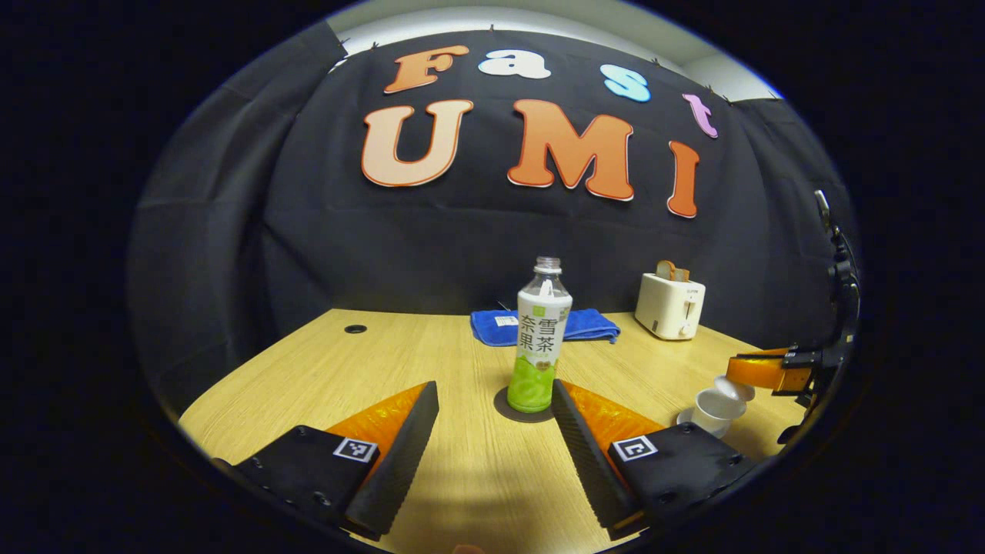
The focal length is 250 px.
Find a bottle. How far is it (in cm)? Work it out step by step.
Pixel: (540, 338)
Edge pixels: (517, 330), (563, 340)
Apparent size = √((563 - 517)² + (340 - 330)²) = 47 px
Physical size ≈ 5.4 cm
Distance from the camera = focal length · physical size / apparent size = 250 · 5.4 / 47 = 28.7 cm
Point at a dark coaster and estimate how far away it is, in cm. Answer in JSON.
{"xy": [502, 408], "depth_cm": 31.9}
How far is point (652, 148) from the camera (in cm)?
61.0
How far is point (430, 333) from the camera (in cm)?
57.0
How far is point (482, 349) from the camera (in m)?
0.51
